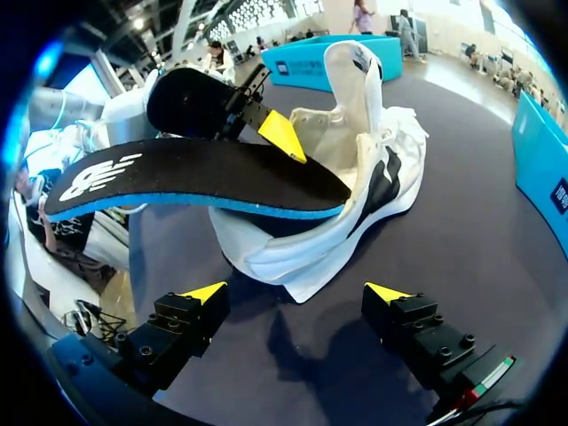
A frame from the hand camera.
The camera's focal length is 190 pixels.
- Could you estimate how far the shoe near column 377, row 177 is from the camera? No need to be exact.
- 0.14 m
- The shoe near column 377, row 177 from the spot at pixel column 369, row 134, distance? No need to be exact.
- 0.04 m
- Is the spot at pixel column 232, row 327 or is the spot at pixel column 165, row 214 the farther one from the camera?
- The spot at pixel column 165, row 214
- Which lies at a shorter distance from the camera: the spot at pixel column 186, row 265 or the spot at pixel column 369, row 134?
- The spot at pixel column 369, row 134
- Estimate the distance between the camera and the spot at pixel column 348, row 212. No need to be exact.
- 0.11 m
